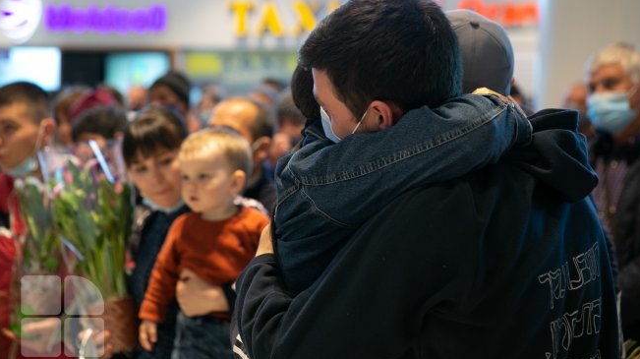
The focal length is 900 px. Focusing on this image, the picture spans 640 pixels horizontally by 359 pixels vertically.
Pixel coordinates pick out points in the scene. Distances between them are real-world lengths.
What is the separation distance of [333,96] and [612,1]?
19.7 feet

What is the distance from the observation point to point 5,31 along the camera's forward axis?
13383mm

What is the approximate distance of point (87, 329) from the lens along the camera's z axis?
271 centimetres

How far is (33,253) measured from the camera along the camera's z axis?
2.78 m

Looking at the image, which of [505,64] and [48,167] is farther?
[48,167]

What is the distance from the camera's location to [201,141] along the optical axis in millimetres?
2617

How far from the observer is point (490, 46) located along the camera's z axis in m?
1.71

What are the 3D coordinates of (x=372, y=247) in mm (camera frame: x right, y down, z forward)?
(75, 98, 1301)

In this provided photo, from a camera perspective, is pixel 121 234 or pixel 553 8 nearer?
pixel 121 234

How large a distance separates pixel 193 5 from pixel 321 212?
1178 centimetres

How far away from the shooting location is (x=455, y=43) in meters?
1.41

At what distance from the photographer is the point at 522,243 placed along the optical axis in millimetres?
1356

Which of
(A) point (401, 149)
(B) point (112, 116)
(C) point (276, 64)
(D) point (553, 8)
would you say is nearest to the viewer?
(A) point (401, 149)

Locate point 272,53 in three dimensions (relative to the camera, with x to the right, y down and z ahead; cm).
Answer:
(-66, -177, 1268)

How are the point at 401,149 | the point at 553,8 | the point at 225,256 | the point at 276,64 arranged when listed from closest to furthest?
the point at 401,149 < the point at 225,256 < the point at 553,8 < the point at 276,64

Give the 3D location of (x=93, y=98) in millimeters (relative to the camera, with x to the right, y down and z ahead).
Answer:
(-1357, -484, 5421)

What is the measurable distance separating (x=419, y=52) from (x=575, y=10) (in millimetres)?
6002

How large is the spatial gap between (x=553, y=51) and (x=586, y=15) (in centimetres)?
37

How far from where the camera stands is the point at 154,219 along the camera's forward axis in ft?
9.22

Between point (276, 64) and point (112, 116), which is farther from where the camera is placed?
point (276, 64)

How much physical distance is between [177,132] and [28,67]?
11315 millimetres

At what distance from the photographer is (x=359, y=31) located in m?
1.34

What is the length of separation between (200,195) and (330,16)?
1214 millimetres
